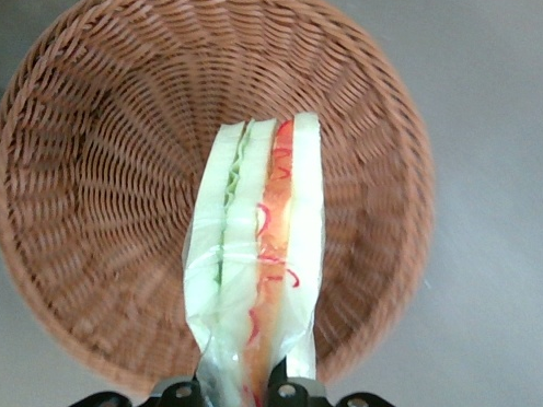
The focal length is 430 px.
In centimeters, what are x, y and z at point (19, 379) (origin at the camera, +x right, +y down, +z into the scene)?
(-22.4, 15.6, 37.2)

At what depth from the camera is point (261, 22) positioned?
27.3cm

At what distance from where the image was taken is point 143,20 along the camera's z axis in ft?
0.911

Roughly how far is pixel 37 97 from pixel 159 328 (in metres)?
0.186

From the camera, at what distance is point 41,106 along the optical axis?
0.952ft

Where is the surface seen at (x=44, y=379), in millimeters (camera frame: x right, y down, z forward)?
(-200, 155, 370)

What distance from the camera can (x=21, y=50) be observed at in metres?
0.326

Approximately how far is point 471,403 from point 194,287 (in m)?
0.306

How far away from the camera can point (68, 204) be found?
0.326 meters

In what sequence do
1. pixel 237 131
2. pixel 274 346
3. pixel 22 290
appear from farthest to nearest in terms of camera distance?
pixel 22 290 → pixel 237 131 → pixel 274 346

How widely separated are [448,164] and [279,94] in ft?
0.439

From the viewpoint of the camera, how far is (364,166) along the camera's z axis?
11.89 inches

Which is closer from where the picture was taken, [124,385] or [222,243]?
[222,243]

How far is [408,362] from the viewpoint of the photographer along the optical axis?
338mm

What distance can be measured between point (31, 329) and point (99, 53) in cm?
24.1

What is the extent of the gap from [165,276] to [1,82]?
0.636ft

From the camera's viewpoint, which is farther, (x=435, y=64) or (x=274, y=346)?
(x=435, y=64)

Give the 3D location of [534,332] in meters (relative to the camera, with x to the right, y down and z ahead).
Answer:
(0.208, 0.101, 0.325)

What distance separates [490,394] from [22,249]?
37.7cm

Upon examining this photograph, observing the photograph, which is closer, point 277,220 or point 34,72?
point 277,220

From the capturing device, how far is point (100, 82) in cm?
30.5

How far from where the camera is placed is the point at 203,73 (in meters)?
0.305

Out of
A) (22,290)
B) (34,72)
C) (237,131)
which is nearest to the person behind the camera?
(237,131)
